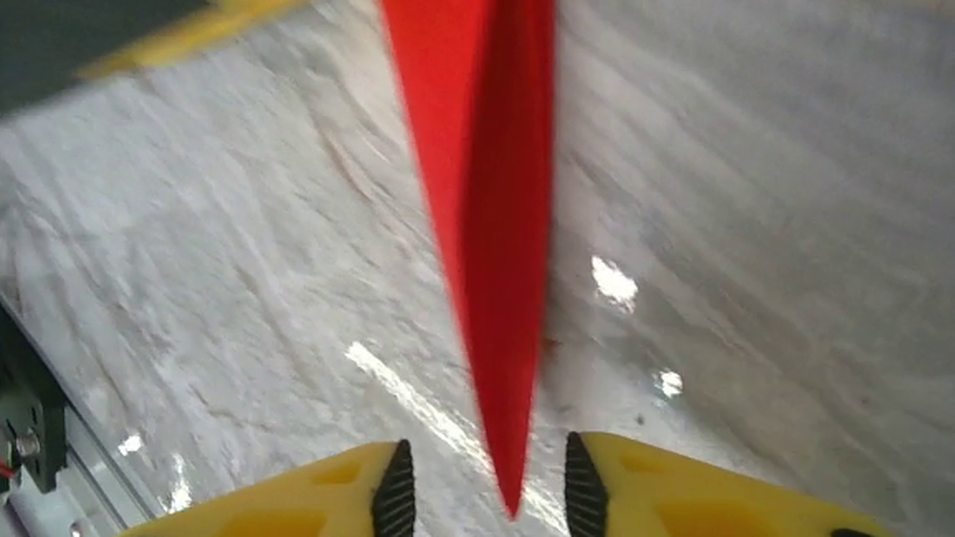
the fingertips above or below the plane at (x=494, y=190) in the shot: Below.
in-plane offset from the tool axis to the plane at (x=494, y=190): Right by 0.1 inches and up by 1.2 inches.
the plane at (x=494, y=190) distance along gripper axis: 1.3 inches.
